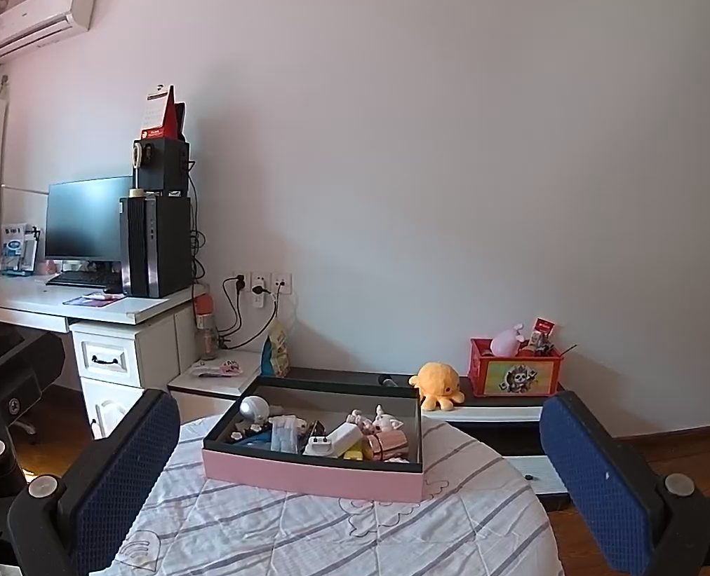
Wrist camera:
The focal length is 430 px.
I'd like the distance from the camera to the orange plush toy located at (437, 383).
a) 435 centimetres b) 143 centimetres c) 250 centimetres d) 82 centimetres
b

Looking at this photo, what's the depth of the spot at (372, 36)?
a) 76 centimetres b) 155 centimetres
b

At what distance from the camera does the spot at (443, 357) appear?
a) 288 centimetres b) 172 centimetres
b

